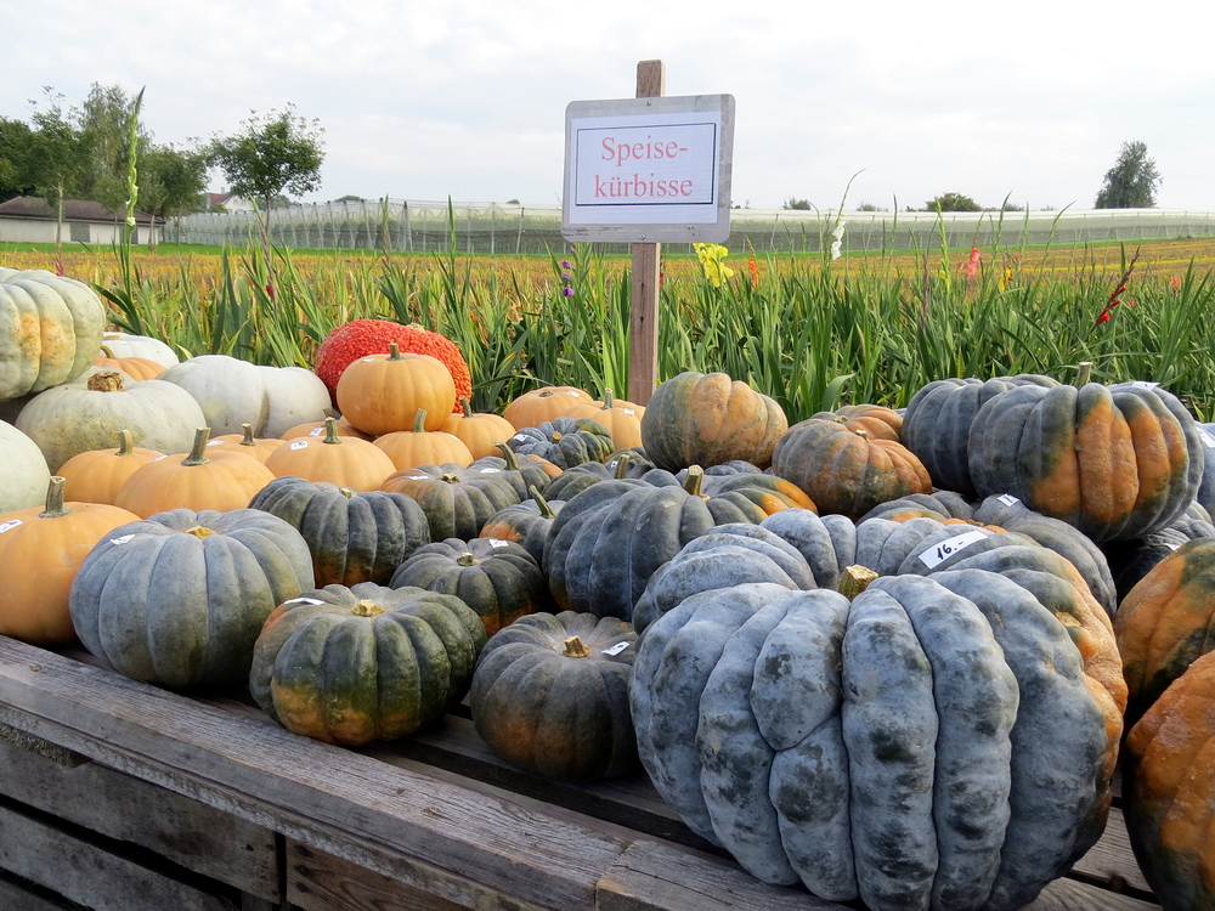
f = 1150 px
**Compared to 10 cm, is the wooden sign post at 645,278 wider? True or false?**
false

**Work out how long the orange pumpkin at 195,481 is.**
20 cm

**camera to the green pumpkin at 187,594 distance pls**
120 cm

